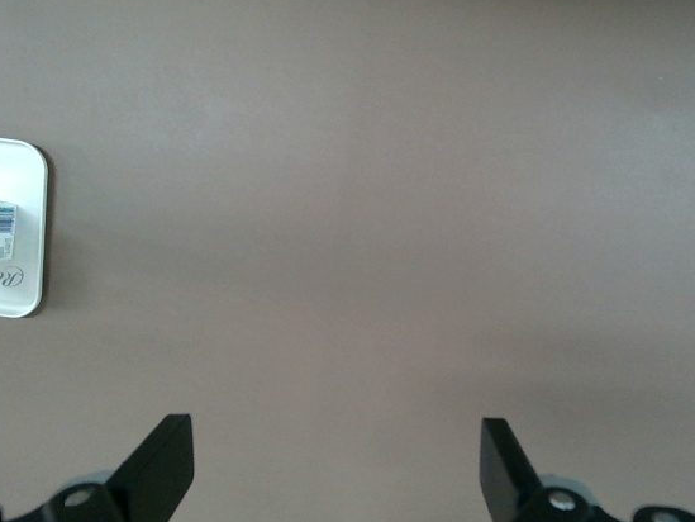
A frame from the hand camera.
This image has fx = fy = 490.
From this vantage point, how far off is the spot at pixel [310, 33]? Tell me briefly.
About 57.3 centimeters.
Taking depth into account, what's the distance between the spot at pixel [106, 458] and the spot at pixel [571, 446]? Tell me briefly.
60.8 centimeters
What's the distance to the spot at pixel [571, 446] from the camera position? Tell me briefly.
Estimated at 61.5 centimeters.
How far away does the spot at pixel [320, 123] sit from the point where this was shot? Tell me briefly.
Estimated at 58.6 centimeters.
